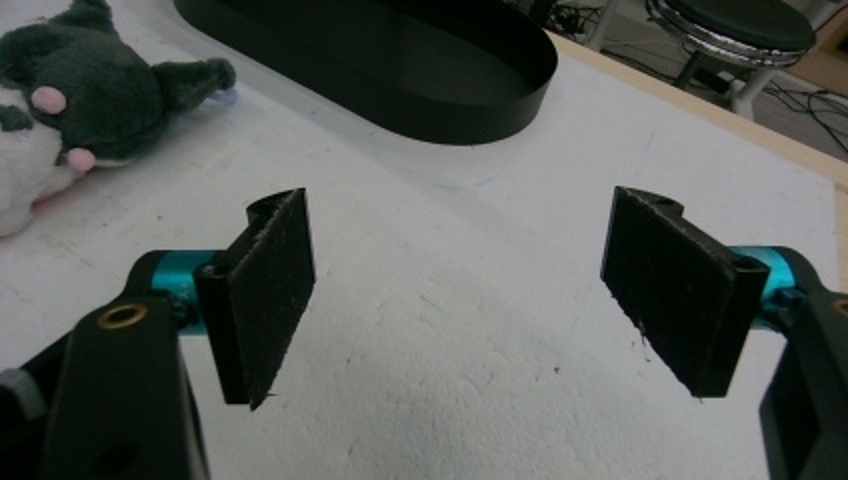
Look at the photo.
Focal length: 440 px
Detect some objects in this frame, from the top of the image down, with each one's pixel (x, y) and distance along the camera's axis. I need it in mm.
- black round stool: [759, 35], 771 mm
- black oval tray: [433, 71], 310 mm
- gray plush toy: [77, 99], 176 mm

